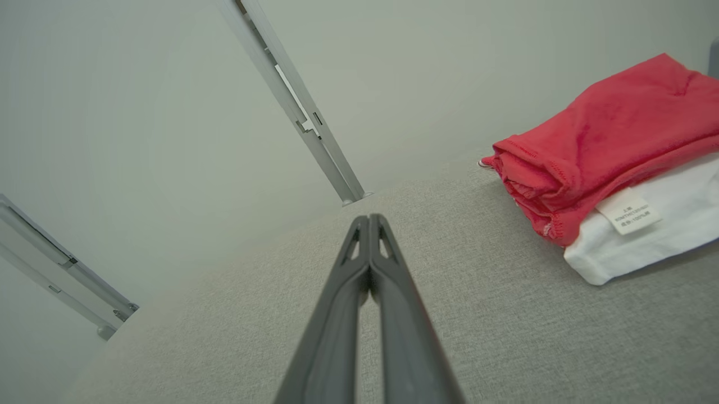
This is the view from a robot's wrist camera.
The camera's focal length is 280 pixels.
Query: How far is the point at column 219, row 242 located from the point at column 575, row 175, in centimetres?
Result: ~97.4 centimetres
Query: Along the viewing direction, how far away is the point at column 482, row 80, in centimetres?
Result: That's 64.9 centimetres.
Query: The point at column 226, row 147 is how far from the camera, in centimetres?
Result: Roughly 76.6 centimetres from the viewpoint.
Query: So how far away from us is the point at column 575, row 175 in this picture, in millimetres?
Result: About 194 millimetres.
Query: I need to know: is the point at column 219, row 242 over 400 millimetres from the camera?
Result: yep
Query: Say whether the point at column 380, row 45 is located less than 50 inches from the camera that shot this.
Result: yep
